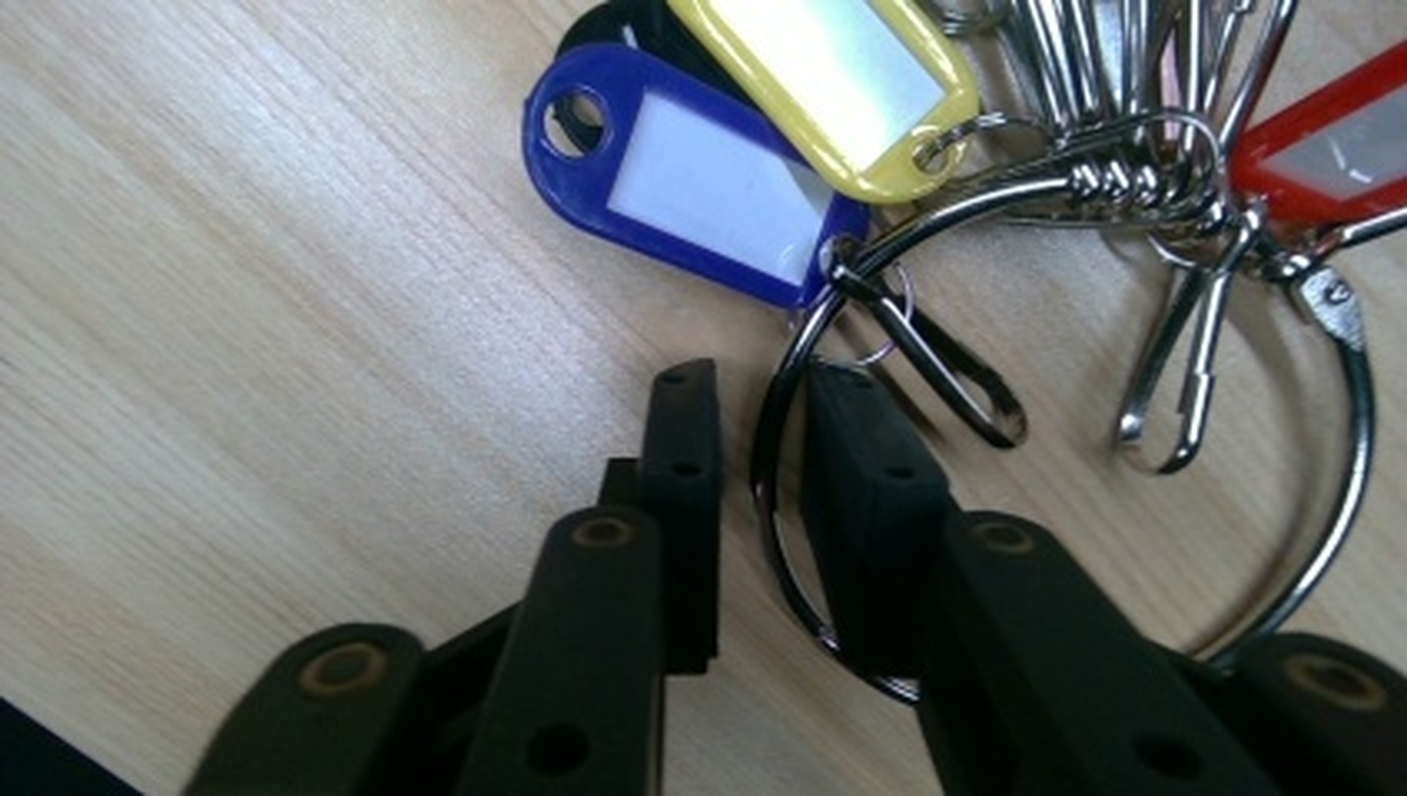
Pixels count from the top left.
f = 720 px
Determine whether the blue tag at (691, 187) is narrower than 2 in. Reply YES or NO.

YES

